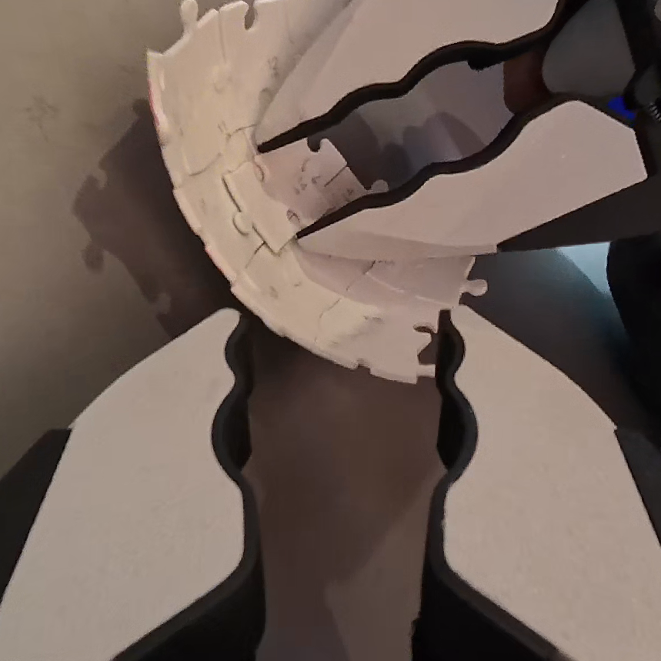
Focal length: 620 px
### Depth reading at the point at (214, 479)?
approximately 8 cm

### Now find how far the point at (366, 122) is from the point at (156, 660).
approximately 20 cm

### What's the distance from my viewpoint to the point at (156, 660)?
approximately 6 cm

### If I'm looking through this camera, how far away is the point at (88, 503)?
approximately 8 cm

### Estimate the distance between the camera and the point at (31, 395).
approximately 13 cm

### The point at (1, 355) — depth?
approximately 13 cm

